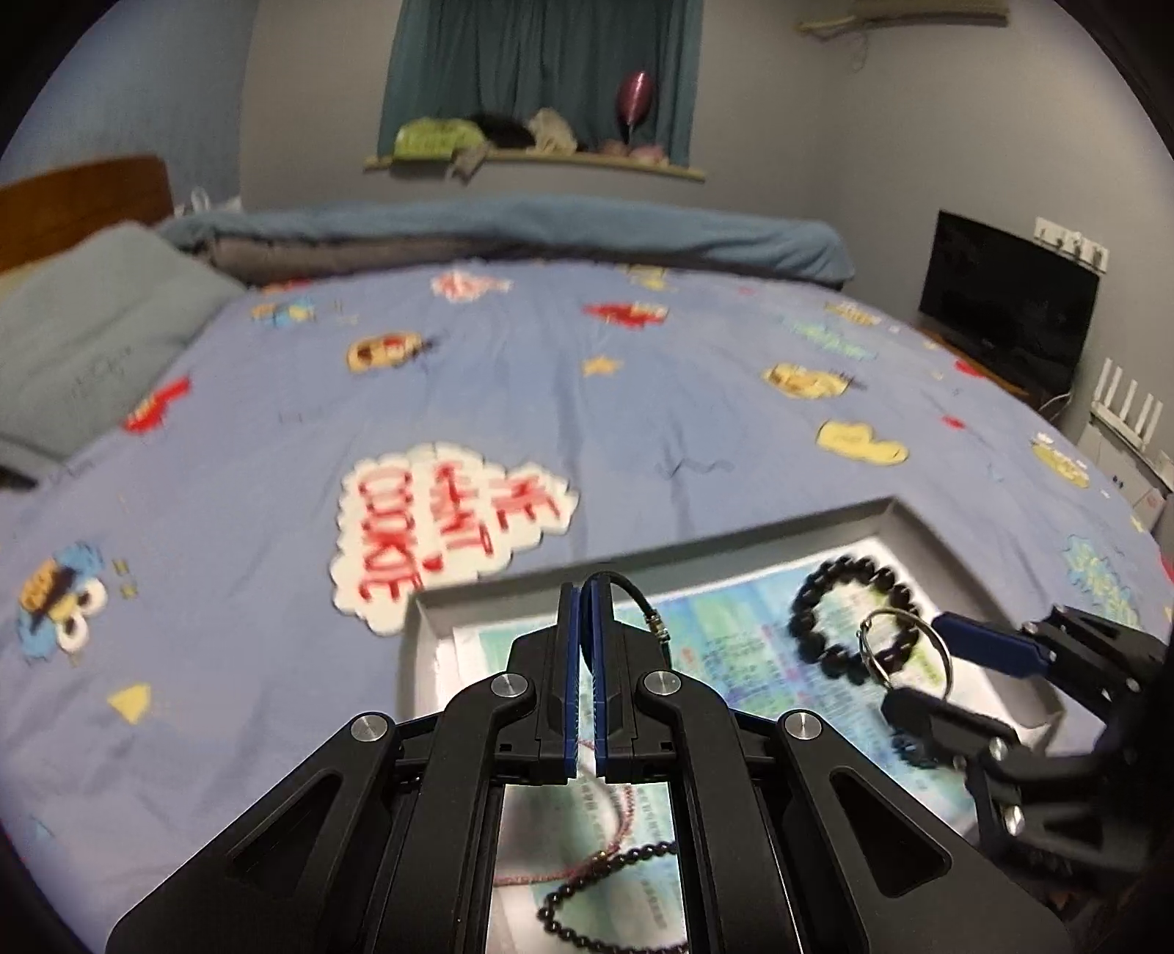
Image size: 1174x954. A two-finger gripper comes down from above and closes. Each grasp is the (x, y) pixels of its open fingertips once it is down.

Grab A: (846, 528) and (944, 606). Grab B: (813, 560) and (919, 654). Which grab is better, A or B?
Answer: B

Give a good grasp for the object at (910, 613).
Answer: [[818, 557], [911, 669]]

